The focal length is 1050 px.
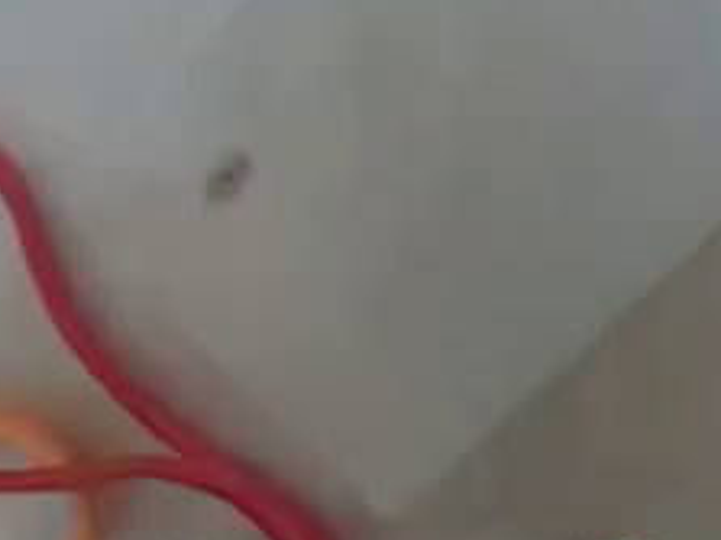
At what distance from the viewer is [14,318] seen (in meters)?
0.112

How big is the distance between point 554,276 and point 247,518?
4.2 centimetres

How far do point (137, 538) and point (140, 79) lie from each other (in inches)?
1.98

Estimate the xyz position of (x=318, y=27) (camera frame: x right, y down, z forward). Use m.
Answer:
(-0.004, -0.023, 0.104)

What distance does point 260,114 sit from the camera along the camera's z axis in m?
0.106

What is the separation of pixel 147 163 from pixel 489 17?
3.6 cm

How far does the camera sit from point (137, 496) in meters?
0.115

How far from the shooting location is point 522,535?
0.373 ft

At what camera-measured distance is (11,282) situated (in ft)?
0.364

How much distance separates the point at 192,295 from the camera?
0.110 meters

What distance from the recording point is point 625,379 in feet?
0.360

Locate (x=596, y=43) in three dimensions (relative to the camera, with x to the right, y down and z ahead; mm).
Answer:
(22, -21, 104)

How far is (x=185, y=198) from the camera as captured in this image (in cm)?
10.8

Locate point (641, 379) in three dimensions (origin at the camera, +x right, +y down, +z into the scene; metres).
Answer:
(0.029, 0.012, 0.110)

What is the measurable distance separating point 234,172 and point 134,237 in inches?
0.50

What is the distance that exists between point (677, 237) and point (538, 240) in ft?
0.044

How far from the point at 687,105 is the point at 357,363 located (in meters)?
0.041

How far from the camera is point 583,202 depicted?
0.106 m
